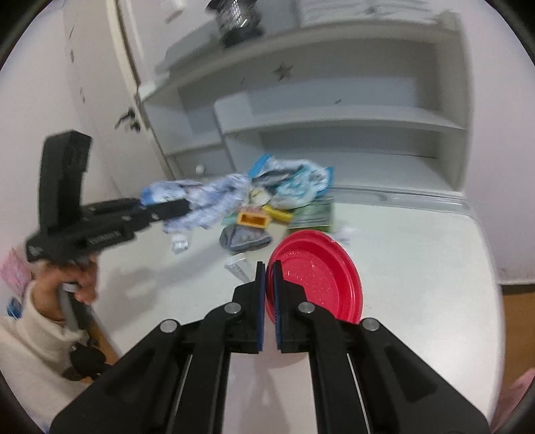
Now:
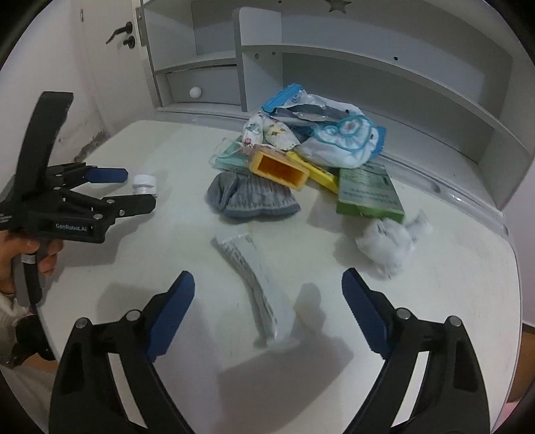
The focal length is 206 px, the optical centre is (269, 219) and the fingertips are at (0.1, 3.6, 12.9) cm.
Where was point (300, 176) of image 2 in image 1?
[265, 220]
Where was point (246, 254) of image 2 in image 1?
[244, 268]
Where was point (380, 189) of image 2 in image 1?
[319, 214]
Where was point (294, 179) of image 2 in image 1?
[263, 222]
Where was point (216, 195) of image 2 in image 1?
[224, 240]
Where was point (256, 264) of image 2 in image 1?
[248, 271]
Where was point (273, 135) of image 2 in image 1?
[254, 197]
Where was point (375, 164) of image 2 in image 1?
[324, 198]
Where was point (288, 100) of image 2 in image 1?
[262, 167]
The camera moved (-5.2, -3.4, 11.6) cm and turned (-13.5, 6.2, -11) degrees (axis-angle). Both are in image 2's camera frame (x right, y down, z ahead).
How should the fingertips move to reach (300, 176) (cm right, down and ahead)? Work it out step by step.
Same point in image 1: (265, 220)
Lens distortion: small
Corrected for the turn = (265, 220) rotated by (13.5, -6.2, 11) degrees = (247, 168)
Disparity in x = 247 - 300 = -53 px
Pixels from centre = 247 - 269 = -22 px
Depth = (focal length × move right - pixels from centre × move ahead) / disparity = (206 × (-5.2) - (-22) × 11.6) / (-53) = (-1071.2 - (-255.2)) / (-53) = -816 / (-53) = 15.4 cm
Right of the camera = (x - centre x) × depth / focal length = (300 - 269) × 15.4 / 206 = 2.3 cm
Down from the camera = (y - centre y) × depth / focal length = (176 - 219) × 15.4 / 206 = -3.2 cm
Offset = (right, down, depth) - fingertips = (2.3, -3.2, 15.4) - (0.1, 3.6, 12.9) = (2.2, -6.8, 2.5) cm
If I closed now, would that point be between the fingertips? no
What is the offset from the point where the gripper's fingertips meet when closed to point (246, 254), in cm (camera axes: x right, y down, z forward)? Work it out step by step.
Same point in image 1: (244, 268)
Lens distortion: small
Corrected for the turn = (244, 268) rotated by (13.5, -6.2, 11) degrees = (218, 212)
Disparity in y = 212 - 254 = -42 px
Pixels from centre = 212 - 219 = -7 px
Depth = (focal length × move down - pixels from centre × move ahead) / disparity = (206 × (-3.4) - (-7) × 11.6) / (-42) = (-700.4 - (-81.2)) / (-42) = -619.2 / (-42) = 14.7 cm
Right of the camera = (x - centre x) × depth / focal length = (246 - 269) × 14.7 / 206 = -1.6 cm
Down from the camera = (y - centre y) × depth / focal length = (254 - 219) × 14.7 / 206 = 2.5 cm
Offset = (right, down, depth) - fingertips = (-1.6, 2.5, 14.7) - (0.1, 3.6, 12.9) = (-1.7, -1.1, 1.8) cm
If I closed now, would that point be between the fingertips? no
